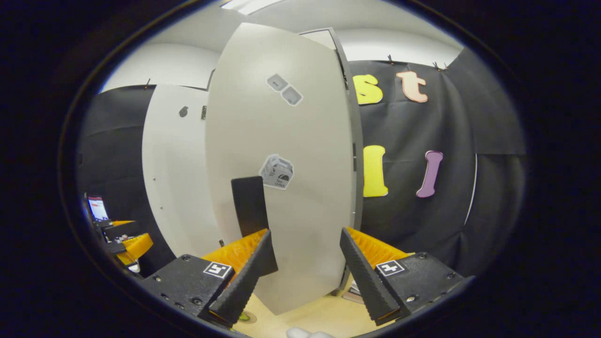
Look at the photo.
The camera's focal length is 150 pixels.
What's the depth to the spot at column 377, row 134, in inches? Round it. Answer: 29
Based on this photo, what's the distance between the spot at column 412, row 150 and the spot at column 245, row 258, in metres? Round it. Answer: 0.87
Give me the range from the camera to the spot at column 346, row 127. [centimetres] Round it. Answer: 26
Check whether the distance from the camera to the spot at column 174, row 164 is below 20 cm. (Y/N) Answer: N.
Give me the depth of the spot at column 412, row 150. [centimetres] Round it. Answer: 64
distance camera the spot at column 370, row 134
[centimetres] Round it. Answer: 74
